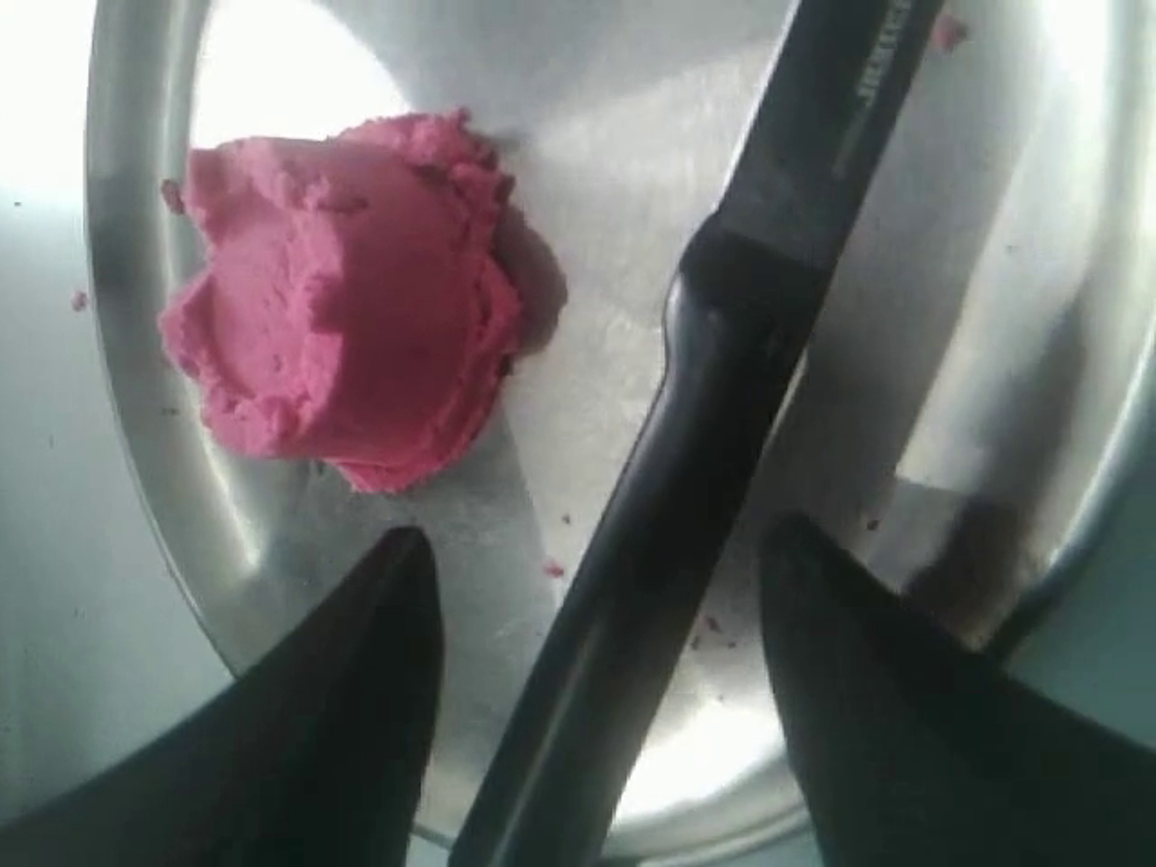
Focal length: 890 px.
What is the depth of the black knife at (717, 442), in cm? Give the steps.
Real span ~ 1.6 cm
Endpoints: (648, 414), (757, 458)
Apparent span = sqrt((757 - 648)**2 + (458 - 414)**2) = 118 px
Distance = focal length * real span / apparent span = 890 * 1.6 / 118 = 12.1 cm
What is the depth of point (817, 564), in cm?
10.3
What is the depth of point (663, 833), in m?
0.15
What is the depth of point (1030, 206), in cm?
11.7
